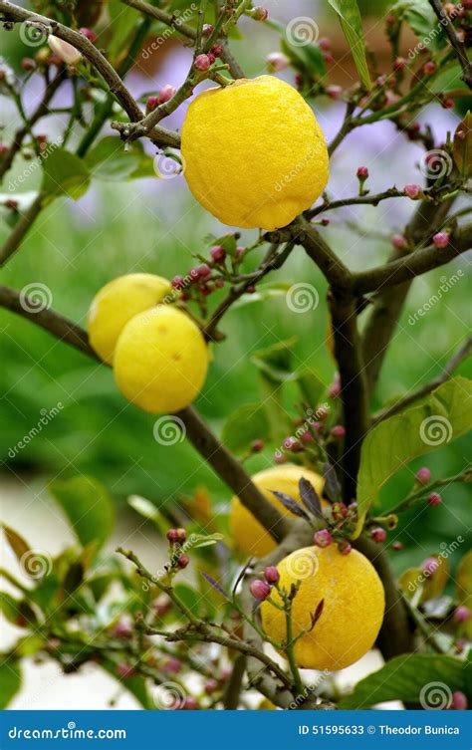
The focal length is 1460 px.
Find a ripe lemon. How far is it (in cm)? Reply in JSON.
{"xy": [253, 153], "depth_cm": 69.2}
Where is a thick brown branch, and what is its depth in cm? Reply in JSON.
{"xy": [351, 385], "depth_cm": 86.7}
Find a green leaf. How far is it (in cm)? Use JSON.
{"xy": [410, 682], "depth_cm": 79.5}
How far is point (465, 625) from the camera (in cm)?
98.3
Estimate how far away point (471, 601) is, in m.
0.977
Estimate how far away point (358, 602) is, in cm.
76.5
